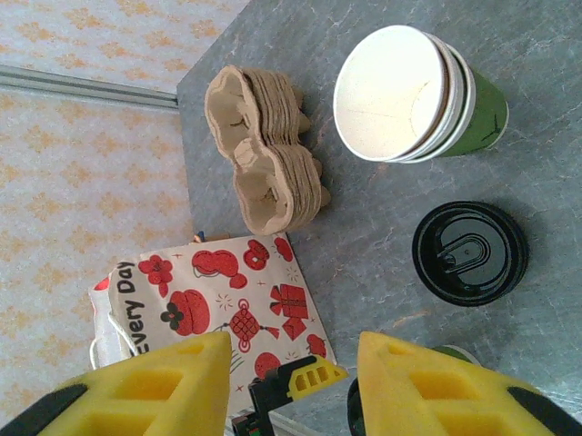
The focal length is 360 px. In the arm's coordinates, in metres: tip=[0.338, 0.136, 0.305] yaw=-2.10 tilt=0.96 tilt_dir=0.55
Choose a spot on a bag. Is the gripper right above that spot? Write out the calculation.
Bag: at (227, 300)
Going straight down, the gripper lands: right of the image
Error right in the image ≈ -0.318 m
Error up in the image ≈ -0.088 m
Image right, in the arm's axes = (cos(yaw), sin(yaw)) = (cos(-2.10), sin(-2.10)) = (-0.505, -0.863)
Image up, in the arm's axes = (-sin(yaw), cos(yaw)) = (0.863, -0.505)
Move = error right · image right + error up · image up = -0.318 · (-0.505, -0.863) + (-0.088) · (0.863, -0.505) = (0.085, 0.319) m
Target = tip + move = (0.338, 0.136) + (0.085, 0.319) = (0.423, 0.455) m
Distance to move = √(0.085² + 0.319²) = 0.330 m
Lined up (within 0.02 m)? 0.330 ≥ 0.02, so no
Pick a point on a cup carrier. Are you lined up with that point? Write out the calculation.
Cup carrier: at (268, 151)
Going straight down, the gripper lands: right of the image
Error right in the image ≈ -0.278 m
Error up in the image ≈ 0.092 m
Image right, in the arm's axes = (cos(yaw), sin(yaw)) = (cos(-2.10), sin(-2.10)) = (-0.505, -0.863)
Image up, in the arm's axes = (-sin(yaw), cos(yaw)) = (0.863, -0.505)
Move = error right · image right + error up · image up = -0.278 · (-0.505, -0.863) + 0.092 · (0.863, -0.505) = (0.220, 0.193) m
Target = tip + move = (0.338, 0.136) + (0.220, 0.193) = (0.558, 0.329) m
Distance to move = √(0.220² + 0.193²) = 0.293 m
Lined up (within 0.02 m)? 0.293 ≥ 0.02, so no
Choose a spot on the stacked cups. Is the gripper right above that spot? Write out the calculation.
Stacked cups: at (400, 91)
Going straight down, the gripper lands: right of the image
Error right in the image ≈ -0.068 m
Error up in the image ≈ 0.108 m
Image right, in the arm's axes = (cos(yaw), sin(yaw)) = (cos(-2.10), sin(-2.10)) = (-0.505, -0.863)
Image up, in the arm's axes = (-sin(yaw), cos(yaw)) = (0.863, -0.505)
Move = error right · image right + error up · image up = -0.068 · (-0.505, -0.863) + 0.108 · (0.863, -0.505) = (0.128, 0.004) m
Target = tip + move = (0.338, 0.136) + (0.128, 0.004) = (0.466, 0.140) m
Distance to move = √(0.128² + 0.004²) = 0.128 m
Lined up (within 0.02 m)? 0.128 ≥ 0.02, so no
